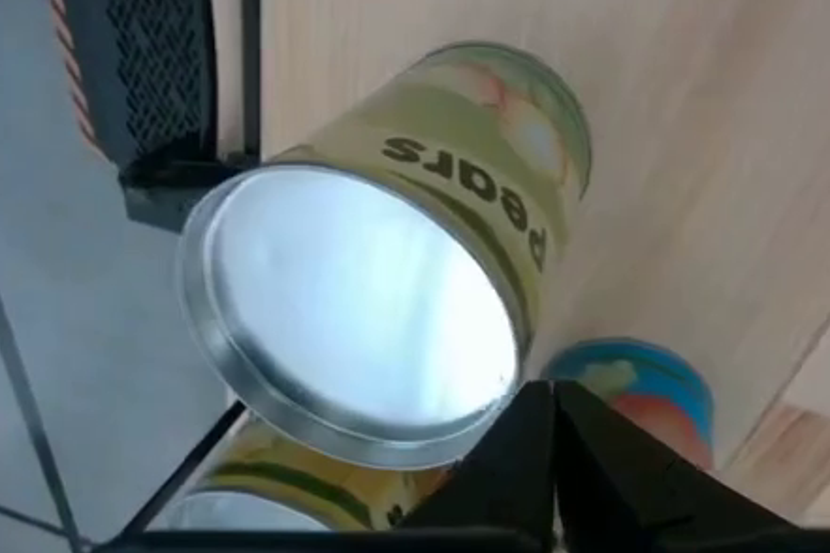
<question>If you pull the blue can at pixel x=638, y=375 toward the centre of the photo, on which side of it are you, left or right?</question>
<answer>Left.</answer>
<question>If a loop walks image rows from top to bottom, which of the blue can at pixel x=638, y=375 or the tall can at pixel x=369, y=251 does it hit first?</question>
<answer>The tall can.</answer>
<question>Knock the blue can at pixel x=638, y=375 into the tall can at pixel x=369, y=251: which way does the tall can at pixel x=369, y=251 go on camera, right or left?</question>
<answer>Left.</answer>
